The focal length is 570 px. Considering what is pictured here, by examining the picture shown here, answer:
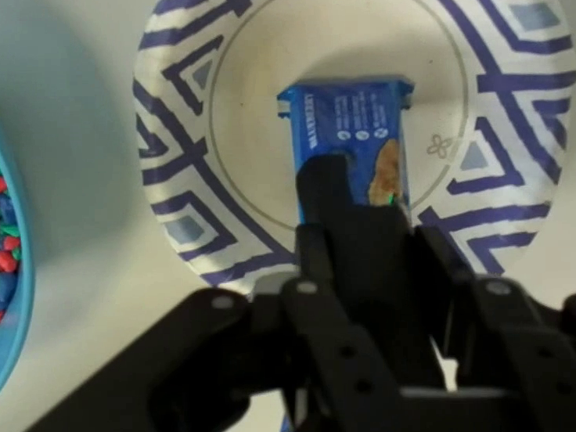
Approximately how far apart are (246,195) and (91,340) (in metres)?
0.10

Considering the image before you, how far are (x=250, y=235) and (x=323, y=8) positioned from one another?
0.09m

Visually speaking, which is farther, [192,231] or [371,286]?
[192,231]

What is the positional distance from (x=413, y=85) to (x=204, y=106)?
0.08 meters

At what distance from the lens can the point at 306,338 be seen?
10.1 centimetres

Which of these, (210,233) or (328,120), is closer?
(328,120)

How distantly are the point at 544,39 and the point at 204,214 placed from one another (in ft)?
0.44

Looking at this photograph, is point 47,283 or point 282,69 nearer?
point 282,69

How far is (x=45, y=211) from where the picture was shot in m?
0.23

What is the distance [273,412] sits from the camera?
10.49 inches

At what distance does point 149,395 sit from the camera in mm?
91

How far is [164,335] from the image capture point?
0.11 m

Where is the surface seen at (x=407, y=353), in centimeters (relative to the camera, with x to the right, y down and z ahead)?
(2.8, 3.3, 13.8)

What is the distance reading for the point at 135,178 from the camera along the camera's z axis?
0.744ft

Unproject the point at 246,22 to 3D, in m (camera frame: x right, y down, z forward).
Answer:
(-0.015, -0.069, 0.202)

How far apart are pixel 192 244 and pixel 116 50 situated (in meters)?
0.08

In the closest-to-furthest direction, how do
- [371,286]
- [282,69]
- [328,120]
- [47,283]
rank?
[371,286] < [328,120] < [282,69] < [47,283]

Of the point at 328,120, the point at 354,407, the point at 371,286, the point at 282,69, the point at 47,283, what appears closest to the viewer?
the point at 354,407

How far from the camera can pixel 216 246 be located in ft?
0.72

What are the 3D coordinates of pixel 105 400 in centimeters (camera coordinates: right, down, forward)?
(-2.9, 2.9, 9.0)

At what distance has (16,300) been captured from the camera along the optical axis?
0.628 feet

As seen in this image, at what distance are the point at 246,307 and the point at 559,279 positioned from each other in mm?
179

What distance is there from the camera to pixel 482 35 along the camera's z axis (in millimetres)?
201
